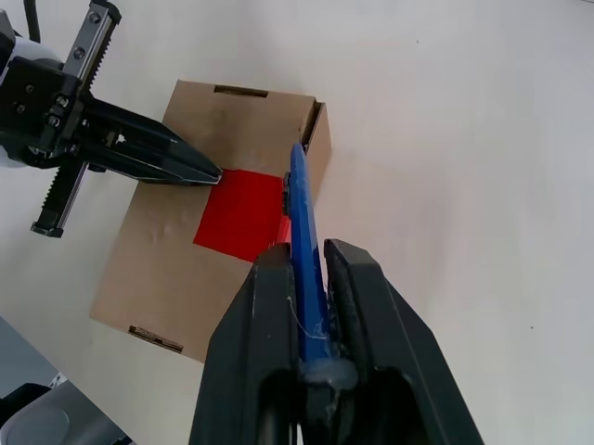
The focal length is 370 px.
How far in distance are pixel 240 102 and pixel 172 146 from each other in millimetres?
48

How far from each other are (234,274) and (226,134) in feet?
0.255

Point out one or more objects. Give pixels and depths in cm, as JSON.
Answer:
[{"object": "blue cutter", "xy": [303, 213], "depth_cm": 9.7}]

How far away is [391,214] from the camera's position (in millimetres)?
232

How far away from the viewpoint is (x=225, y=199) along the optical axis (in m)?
0.194

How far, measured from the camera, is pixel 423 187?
0.757 feet

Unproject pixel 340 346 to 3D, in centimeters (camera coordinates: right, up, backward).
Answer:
(0.9, -2.3, -6.6)

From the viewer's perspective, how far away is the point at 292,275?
0.074 m

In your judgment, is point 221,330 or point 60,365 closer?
point 221,330

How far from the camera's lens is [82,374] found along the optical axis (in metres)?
0.264

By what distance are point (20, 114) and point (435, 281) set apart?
0.233m

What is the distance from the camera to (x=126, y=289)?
196 mm

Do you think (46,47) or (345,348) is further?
(46,47)

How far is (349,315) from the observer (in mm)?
67

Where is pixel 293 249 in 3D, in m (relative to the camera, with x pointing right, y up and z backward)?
(0.000, -0.007, -0.086)

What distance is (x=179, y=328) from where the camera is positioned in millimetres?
182

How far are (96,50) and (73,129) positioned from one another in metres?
0.041

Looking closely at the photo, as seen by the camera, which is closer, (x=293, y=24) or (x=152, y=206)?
(x=152, y=206)
